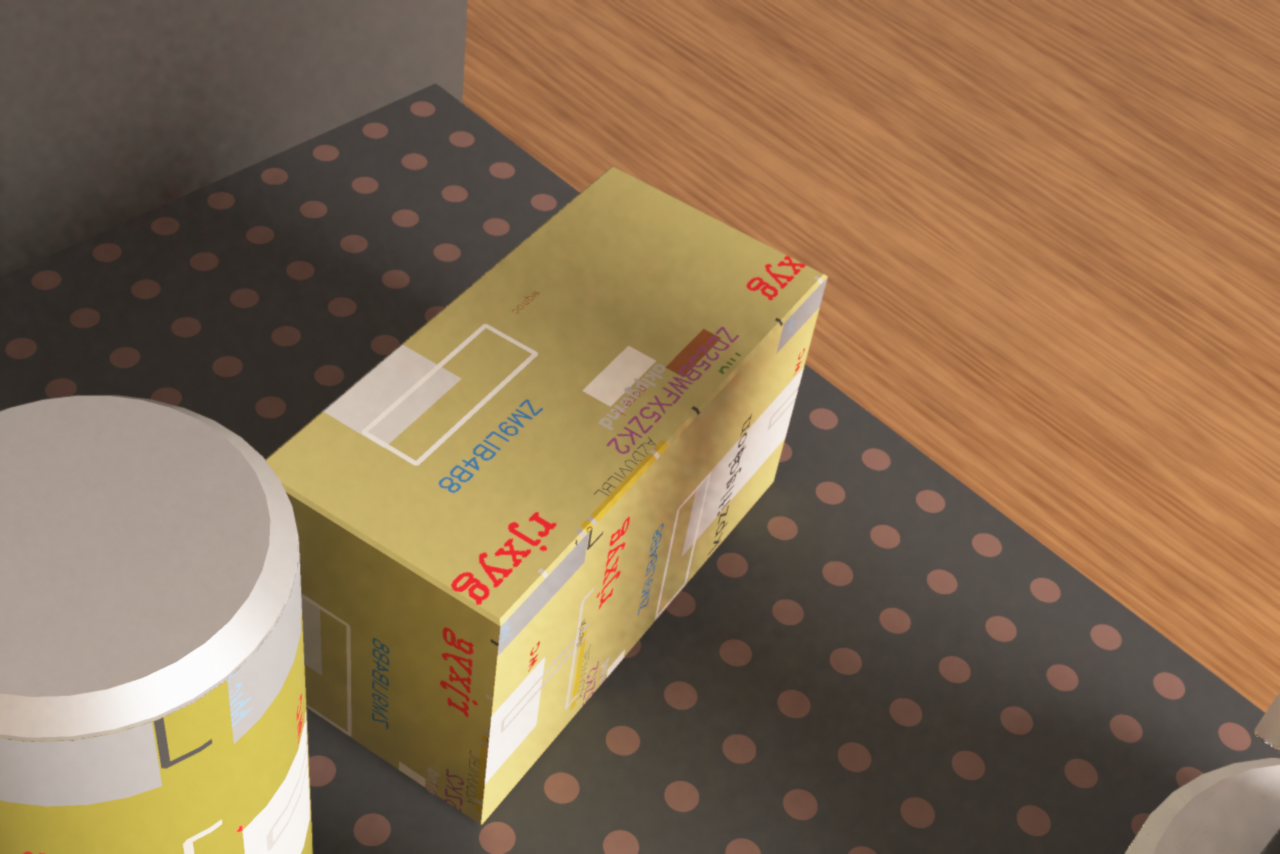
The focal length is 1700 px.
which is nearer, the spot at 492,758 or the spot at 969,644
In this photo, of the spot at 492,758 and the spot at 969,644, the one closer to the camera is the spot at 492,758.
What distance separates the box located at 539,480 from the camera?
The depth of the box located at 539,480 is 338mm.
How far off is the spot at 242,561 from whoever took this picture?
From the viewpoint of this photo, the spot at 242,561 is 255mm away.
Which of the two, the spot at 384,630 or the spot at 38,413, is further from the camera?
Seen from the camera, of the spot at 384,630 and the spot at 38,413 the further one is the spot at 384,630.
what is distance of the spot at 679,238 to the camera
In camera coordinates, the spot at 679,238 has a depth of 393mm.
What depth would a depth sensor at the camera report for the spot at 482,505?
Looking through the camera, the spot at 482,505 is about 332mm away.
